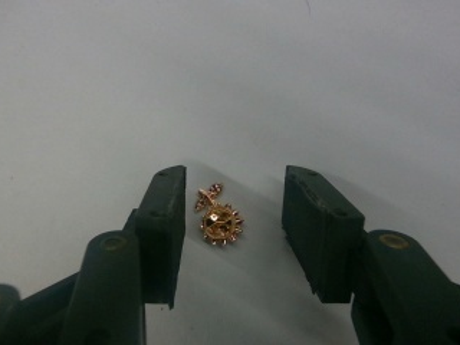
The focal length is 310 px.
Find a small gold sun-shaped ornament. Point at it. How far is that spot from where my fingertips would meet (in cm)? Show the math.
Where the fingertips would meet: at (232, 190), depth ≈ 11.2 cm
Small gold sun-shaped ornament: at (222, 220), depth ≈ 11.1 cm
Ahead = object depth − fingertip depth = 11.1 − 11.2 = -0.1 cm
Right of the fingertips ≈ -0.4 cm
Down from the fingertips ≈ 1.1 cm
Total distance = √(ahead² + right² + down²) = √((-0.1)² + (-0.4)² + 1.1²) = 1.2 cm
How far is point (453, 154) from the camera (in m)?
0.108
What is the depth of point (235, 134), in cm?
11.6
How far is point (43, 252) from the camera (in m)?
0.117
